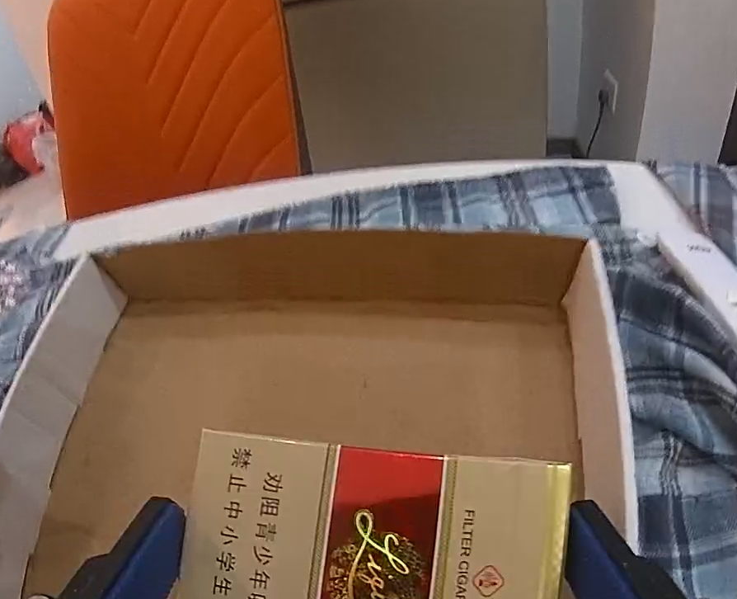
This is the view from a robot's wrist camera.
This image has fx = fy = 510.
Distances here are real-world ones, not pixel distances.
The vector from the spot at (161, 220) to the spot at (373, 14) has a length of 660 mm.
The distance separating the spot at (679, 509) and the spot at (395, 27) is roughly 868 mm.
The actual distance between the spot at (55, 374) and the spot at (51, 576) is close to 96 mm.
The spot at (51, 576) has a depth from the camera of 166 mm.
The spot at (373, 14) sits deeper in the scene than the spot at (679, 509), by 642 mm.
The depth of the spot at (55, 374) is 210 mm.
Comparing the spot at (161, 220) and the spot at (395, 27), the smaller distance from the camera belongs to the spot at (161, 220).
